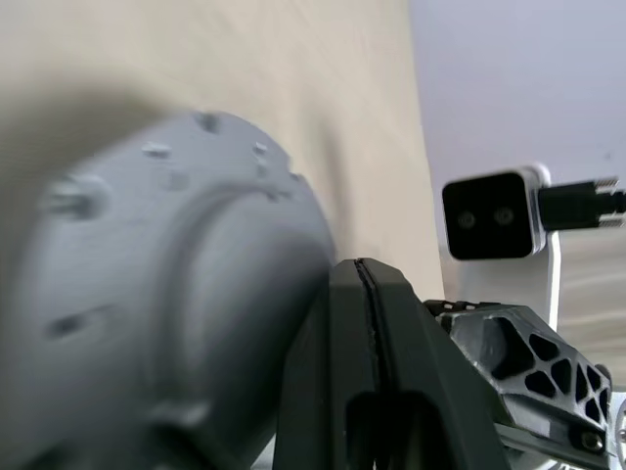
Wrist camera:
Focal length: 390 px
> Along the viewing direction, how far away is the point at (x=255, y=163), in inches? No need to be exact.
4
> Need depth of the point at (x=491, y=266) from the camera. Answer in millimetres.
177
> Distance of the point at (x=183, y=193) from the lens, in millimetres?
73
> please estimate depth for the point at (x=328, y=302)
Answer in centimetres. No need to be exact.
7
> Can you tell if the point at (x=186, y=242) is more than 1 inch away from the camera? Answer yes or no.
Yes.
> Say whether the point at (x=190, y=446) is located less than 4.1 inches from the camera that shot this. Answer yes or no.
Yes.
